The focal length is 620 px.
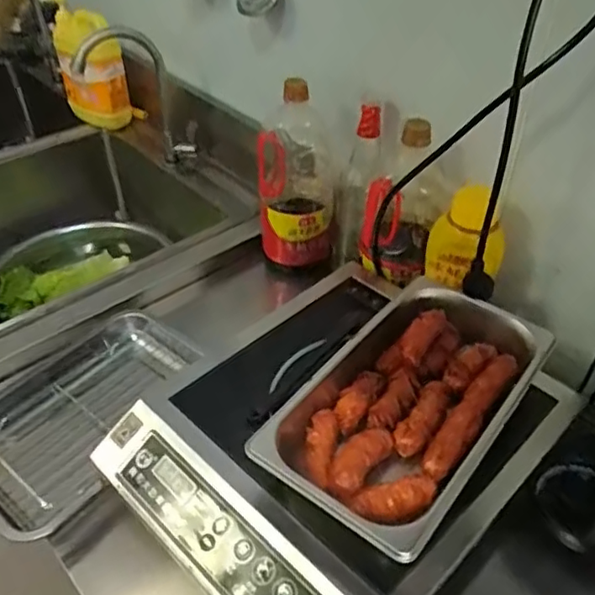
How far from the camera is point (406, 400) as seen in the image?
64.7 centimetres

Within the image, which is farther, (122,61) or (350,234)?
(122,61)

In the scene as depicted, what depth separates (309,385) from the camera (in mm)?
611

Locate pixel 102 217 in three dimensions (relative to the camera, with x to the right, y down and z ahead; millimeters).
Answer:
(-467, -193, 1498)

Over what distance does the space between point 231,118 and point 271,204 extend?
0.32 metres

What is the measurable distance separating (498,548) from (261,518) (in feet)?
1.01

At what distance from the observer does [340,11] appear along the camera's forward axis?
0.99 metres

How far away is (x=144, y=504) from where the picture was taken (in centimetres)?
62.0

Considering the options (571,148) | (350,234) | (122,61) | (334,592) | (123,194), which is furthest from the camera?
(123,194)

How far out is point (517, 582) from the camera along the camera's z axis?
702 millimetres

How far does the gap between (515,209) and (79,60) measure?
0.82m

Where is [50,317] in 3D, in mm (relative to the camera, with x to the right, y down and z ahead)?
(-350, 28, 885)

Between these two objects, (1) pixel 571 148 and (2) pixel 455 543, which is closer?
(2) pixel 455 543

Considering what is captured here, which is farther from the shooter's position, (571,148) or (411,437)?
(571,148)

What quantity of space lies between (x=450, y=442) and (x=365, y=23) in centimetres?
74.4

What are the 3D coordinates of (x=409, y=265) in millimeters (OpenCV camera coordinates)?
(152, -44, 837)

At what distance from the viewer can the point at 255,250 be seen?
1.04 meters

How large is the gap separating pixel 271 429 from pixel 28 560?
1103mm

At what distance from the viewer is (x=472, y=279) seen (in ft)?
2.42

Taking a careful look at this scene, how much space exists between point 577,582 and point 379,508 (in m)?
0.31

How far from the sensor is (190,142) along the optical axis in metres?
1.27

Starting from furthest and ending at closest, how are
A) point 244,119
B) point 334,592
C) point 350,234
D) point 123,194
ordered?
point 123,194 → point 244,119 → point 350,234 → point 334,592

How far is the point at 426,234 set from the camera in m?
0.81
